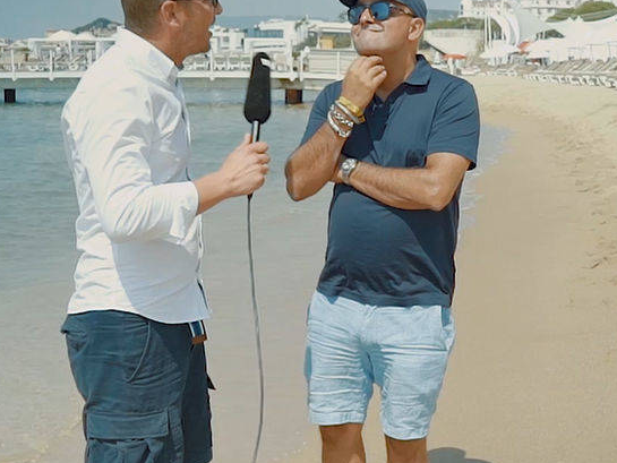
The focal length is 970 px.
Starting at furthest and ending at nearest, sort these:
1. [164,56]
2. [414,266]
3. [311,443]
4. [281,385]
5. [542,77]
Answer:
[542,77] → [281,385] → [311,443] → [414,266] → [164,56]

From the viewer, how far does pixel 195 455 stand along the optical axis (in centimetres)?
273

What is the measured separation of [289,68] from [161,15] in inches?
2552

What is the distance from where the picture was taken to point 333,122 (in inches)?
111

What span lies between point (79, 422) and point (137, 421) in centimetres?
279

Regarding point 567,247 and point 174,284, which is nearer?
point 174,284

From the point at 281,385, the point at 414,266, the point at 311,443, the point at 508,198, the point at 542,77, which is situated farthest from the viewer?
the point at 542,77

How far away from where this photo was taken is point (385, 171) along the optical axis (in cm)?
284

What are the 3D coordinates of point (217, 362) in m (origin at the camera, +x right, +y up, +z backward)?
(-0.56, -0.82, -6.04)

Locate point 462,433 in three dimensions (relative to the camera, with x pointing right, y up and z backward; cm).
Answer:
(71, -93, -446)

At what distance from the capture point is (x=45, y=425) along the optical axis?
5.09m

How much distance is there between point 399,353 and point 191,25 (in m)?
1.13

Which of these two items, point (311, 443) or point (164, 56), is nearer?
point (164, 56)

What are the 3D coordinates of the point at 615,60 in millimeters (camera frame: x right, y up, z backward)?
(14308, 7973, -44983)

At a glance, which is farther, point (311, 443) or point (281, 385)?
point (281, 385)

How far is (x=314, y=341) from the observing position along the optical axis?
301cm

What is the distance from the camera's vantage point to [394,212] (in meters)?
2.90

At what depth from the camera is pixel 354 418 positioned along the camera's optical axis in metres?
2.99

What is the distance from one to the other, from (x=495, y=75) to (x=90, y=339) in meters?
76.6

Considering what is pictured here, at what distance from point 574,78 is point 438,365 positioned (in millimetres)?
45521

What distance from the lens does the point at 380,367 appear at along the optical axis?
2965 millimetres

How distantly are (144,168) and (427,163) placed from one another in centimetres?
94

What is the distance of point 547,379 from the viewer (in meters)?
4.92
